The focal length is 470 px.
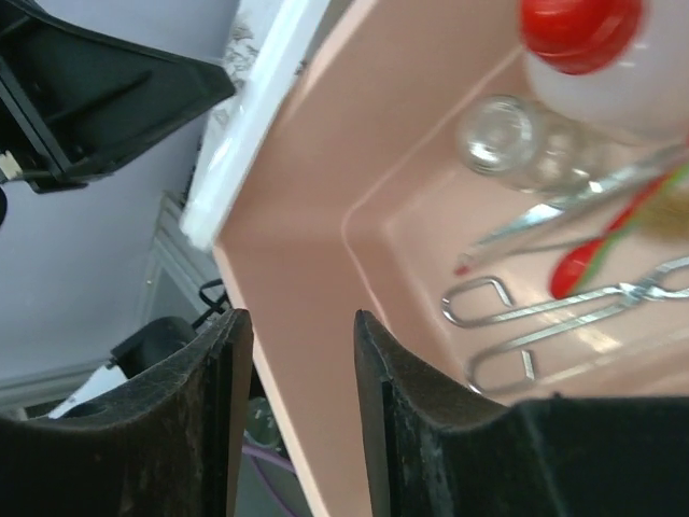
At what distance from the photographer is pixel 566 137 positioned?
229 mm

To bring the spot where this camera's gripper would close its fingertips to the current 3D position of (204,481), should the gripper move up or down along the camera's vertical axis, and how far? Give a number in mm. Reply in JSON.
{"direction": "down", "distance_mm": 29}

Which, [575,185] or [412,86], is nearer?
[412,86]

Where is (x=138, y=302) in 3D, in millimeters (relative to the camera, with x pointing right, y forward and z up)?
(-312, 687, -66)

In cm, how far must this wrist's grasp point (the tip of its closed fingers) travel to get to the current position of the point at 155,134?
12.1

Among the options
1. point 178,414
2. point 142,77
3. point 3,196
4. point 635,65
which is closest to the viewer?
point 178,414

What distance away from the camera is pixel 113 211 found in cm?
58.6

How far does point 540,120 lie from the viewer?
0.704 feet

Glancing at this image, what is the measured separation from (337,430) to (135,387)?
0.191 metres

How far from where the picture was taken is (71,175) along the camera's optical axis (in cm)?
19.5

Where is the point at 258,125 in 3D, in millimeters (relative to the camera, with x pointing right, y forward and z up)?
(-43, 230, 66)

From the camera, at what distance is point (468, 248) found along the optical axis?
1.065ft

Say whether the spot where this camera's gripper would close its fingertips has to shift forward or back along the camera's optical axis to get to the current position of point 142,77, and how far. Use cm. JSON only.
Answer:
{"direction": "forward", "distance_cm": 4.9}

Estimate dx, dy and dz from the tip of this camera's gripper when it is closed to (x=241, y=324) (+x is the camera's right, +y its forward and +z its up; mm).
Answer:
(-18, -8, 0)

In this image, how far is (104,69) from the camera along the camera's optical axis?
7.61 inches

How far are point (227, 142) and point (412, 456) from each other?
8.08 inches

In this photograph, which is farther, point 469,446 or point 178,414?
point 178,414

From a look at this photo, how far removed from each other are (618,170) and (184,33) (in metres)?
0.468

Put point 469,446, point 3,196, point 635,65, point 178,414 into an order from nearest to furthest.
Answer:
point 469,446
point 178,414
point 635,65
point 3,196

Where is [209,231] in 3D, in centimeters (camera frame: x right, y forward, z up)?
(-7.8, 26.4, 1.6)

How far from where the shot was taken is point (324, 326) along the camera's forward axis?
0.295 m

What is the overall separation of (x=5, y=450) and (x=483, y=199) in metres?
0.306

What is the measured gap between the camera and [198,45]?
536mm

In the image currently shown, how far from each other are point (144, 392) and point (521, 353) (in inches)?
10.80

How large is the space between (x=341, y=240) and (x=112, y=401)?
277 mm

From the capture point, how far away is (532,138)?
0.214m

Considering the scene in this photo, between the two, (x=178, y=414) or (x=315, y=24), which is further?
(x=315, y=24)
